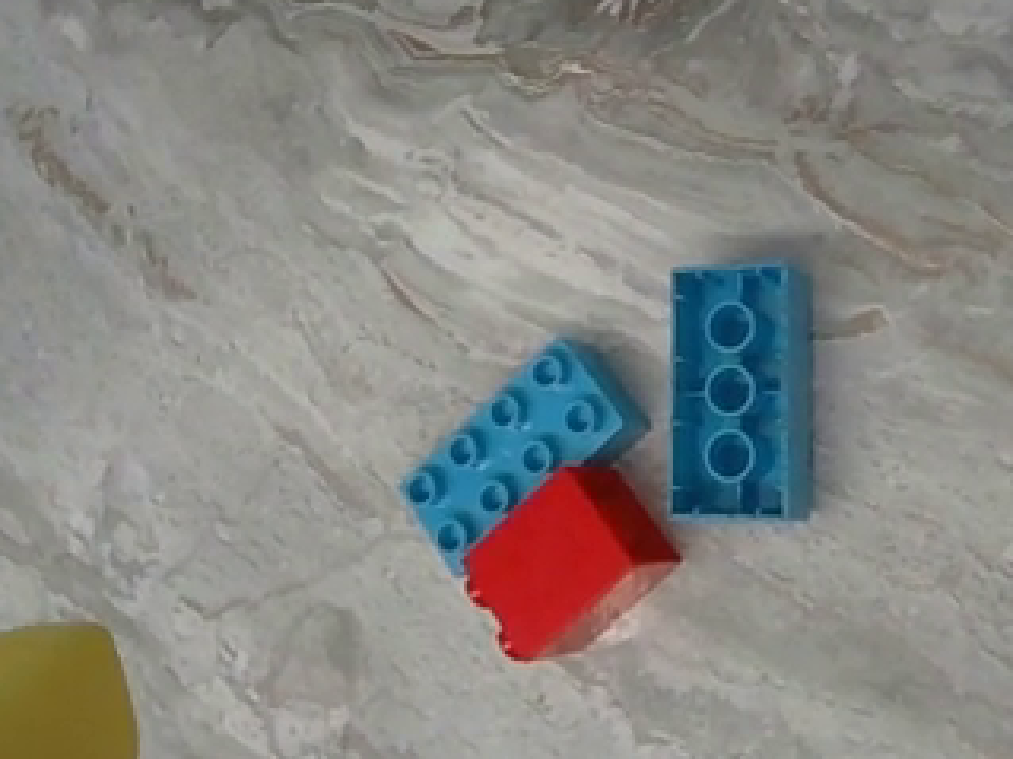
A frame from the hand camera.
Q1. Judging by the image, which way, down or up, should the red lego at column 579, row 550 go to reach the light blue lego at column 741, row 319?
A1. Up

Q2. Horizontally, relative to the light blue lego at column 741, row 319, is the red lego at column 579, row 550 left or right in the picture?
A2. Left

Q3. Is the red lego at column 579, row 550 narrow enough for the robot's fingers, which open to 2.7 cm? True or false?
A3. False

Q4. Looking at this image, is the light blue lego at column 741, row 319 too wide for a gripper whose fingers open to 2 cm? True or false?
A4. True

